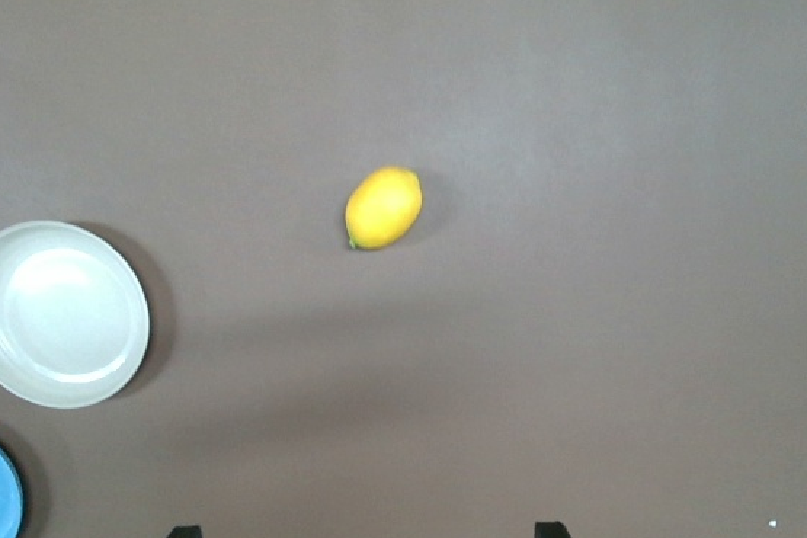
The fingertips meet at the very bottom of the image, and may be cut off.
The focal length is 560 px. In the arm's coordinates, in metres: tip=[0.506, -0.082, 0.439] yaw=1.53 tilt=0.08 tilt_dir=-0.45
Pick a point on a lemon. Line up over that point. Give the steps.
Lemon: pixel (383, 207)
Going straight down, the gripper lands at: (407, 303)
Gap right in the picture ≈ -0.020 m
Gap up in the picture ≈ 0.099 m
Picture right, in the arm's axes = (cos(yaw), sin(yaw)) = (cos(1.53), sin(1.53)) = (0.041, 0.999)
Picture up, in the arm's axes = (-sin(yaw), cos(yaw)) = (-0.999, 0.041)
Move = gap right × picture right + gap up × picture up = -0.020 × (0.041, 0.999) + 0.099 × (-0.999, 0.041) = (-0.100, -0.016) m
Goal = tip + move = (0.506, -0.082) + (-0.100, -0.016) = (0.406, -0.098) m
Length of the move = √((-0.100)² + (-0.016)²) = 0.101 m
Lined up to begin with (within 0.02 m)? 0.101 ≥ 0.02, so no
